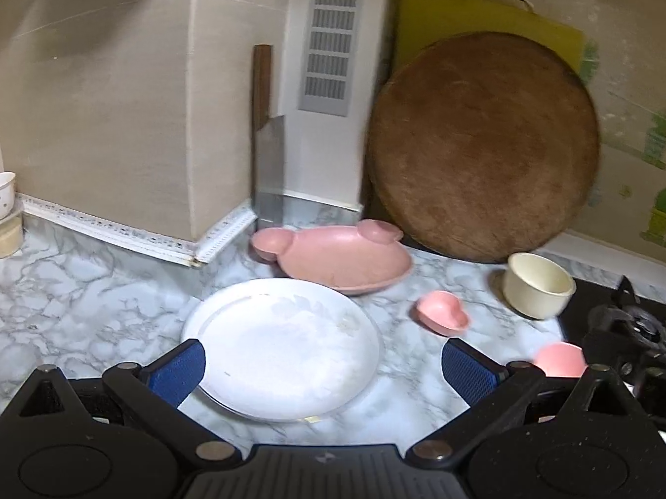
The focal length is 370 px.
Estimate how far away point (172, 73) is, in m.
0.319
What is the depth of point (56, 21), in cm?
31.6
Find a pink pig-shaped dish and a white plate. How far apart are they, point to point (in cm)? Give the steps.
Pink pig-shaped dish: pixel (338, 257), depth: about 55.4 cm
White plate: pixel (286, 346), depth: about 39.7 cm
Gap across the image: about 11.4 cm
Depth gap = 55.4 - 39.7 = 15.7 cm
Total distance = sqrt(gap across the image^2 + depth gap^2) = sqrt(11.4^2 + 15.7^2) = 19.4 cm
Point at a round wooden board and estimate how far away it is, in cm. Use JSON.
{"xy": [481, 146], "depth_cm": 49.0}
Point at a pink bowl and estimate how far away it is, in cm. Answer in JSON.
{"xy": [558, 359], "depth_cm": 35.5}
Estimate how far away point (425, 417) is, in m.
0.330
